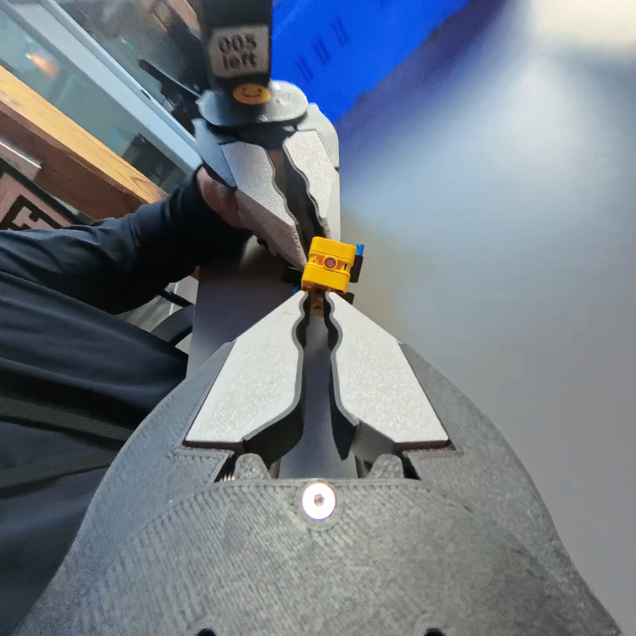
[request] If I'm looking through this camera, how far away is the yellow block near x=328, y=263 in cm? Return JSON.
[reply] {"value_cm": 13.5}
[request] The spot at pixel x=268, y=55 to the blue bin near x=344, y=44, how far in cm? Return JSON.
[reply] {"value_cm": 15.5}
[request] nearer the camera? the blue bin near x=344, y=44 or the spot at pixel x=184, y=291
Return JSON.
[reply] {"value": "blue bin near x=344, y=44"}
